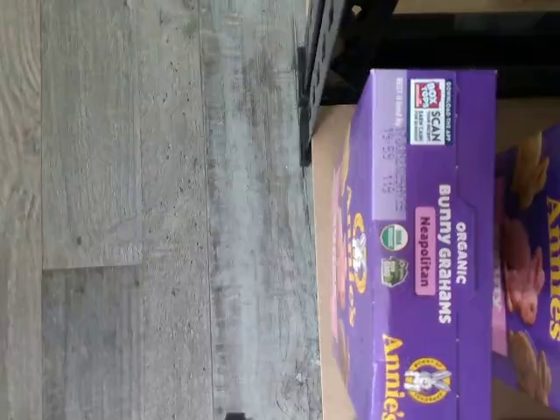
Q: Between the grey plank floor at <148, 210> and the spot at pixel <51, 398>, how far is it?
a) 0.045 metres b) 0.175 metres c) 0.089 metres
A: b) 0.175 metres
Q: Between the spot at pixel <44, 53> and the spot at pixel <402, 41>, how far is it?
a) 0.705 metres b) 0.220 metres c) 0.325 metres d) 0.478 metres
A: c) 0.325 metres
Q: Between the spot at pixel <171, 197> and the spot at pixel <281, 124>, how far is it?
a) 0.064 metres b) 0.213 metres c) 0.117 metres d) 0.388 metres
A: c) 0.117 metres
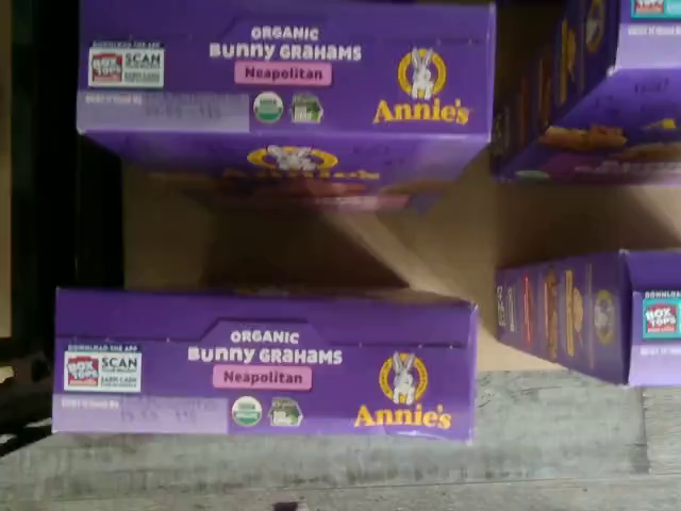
Q: Between the spot at pixel <299, 161> and the like carton at <287, 81>, how far is it?
a) 0.135 metres b) 0.039 metres c) 0.073 metres d) 0.249 metres
A: b) 0.039 metres
Q: Between the spot at pixel <295, 224> and the spot at pixel <513, 295>, how far is it?
a) 0.144 metres b) 0.270 metres
A: a) 0.144 metres
Q: Between the spot at pixel <281, 159> and the spot at pixel <585, 96>, how far is it?
a) 0.057 metres b) 0.027 metres c) 0.118 metres
A: c) 0.118 metres
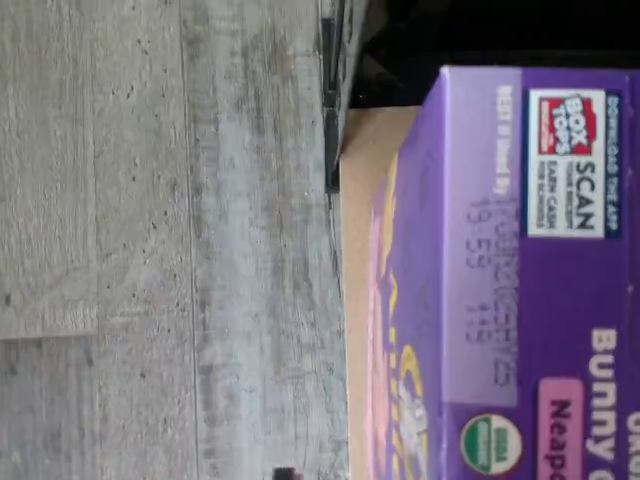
Q: Between the spot at pixel <400, 69> and the box at <519, 290>, how far is it?
a) 0.081 metres b) 0.169 metres c) 0.736 metres d) 0.353 metres
A: b) 0.169 metres
Q: Between the spot at pixel <610, 249> and the grey floor at <170, 241>, how far is it?
a) 0.307 metres b) 0.572 metres c) 0.165 metres
A: a) 0.307 metres
Q: Between the spot at pixel <352, 182> and the spot at pixel <205, 372>, how far is it?
a) 0.153 metres b) 0.304 metres c) 0.077 metres
A: a) 0.153 metres
